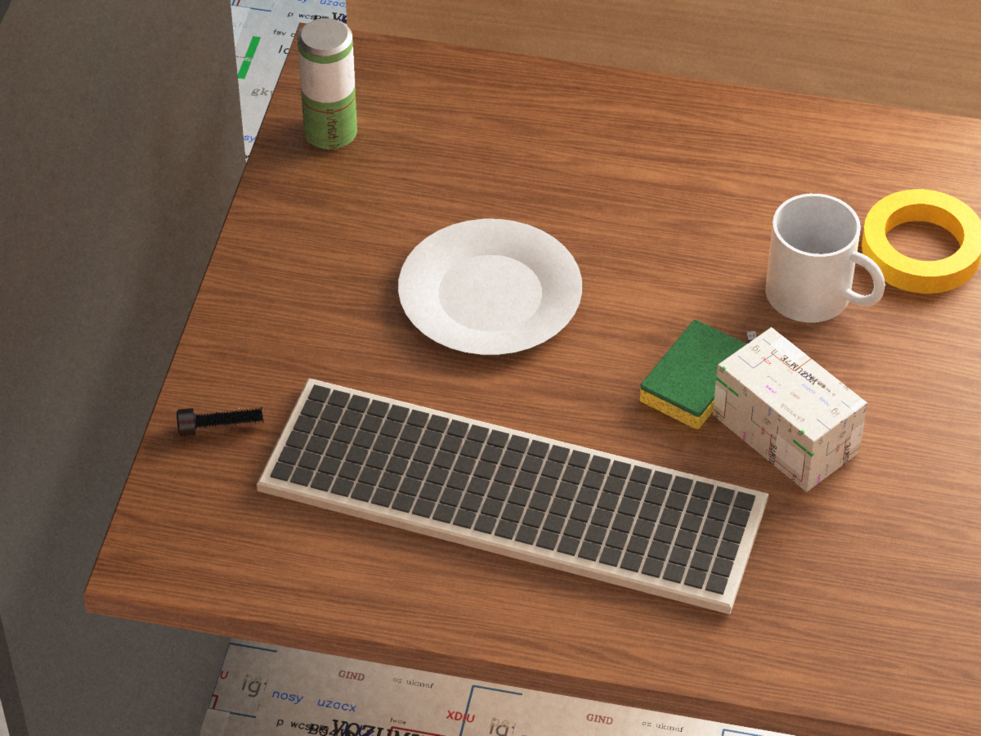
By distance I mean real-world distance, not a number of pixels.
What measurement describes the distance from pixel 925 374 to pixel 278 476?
604mm

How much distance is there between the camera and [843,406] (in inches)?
93.19

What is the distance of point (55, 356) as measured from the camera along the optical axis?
7.869 feet

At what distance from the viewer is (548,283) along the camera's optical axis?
2550 millimetres

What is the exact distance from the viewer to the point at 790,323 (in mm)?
2527

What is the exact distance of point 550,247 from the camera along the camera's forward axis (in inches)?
101.28

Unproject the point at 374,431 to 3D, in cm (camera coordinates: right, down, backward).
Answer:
(-10.4, 5.7, -241.9)

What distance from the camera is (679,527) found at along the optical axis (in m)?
2.352

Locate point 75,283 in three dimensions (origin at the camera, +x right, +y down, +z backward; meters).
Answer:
(-0.374, -0.076, -2.425)

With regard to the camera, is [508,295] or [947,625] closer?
[947,625]

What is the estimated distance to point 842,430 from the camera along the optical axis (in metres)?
2.369

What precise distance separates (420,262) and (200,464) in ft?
1.005

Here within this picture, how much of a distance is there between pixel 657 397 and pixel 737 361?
0.088 m

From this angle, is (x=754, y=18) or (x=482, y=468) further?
(x=754, y=18)

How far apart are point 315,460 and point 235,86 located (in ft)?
2.100

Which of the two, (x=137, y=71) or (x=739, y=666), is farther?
(x=137, y=71)

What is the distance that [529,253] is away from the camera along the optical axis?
257.3 centimetres

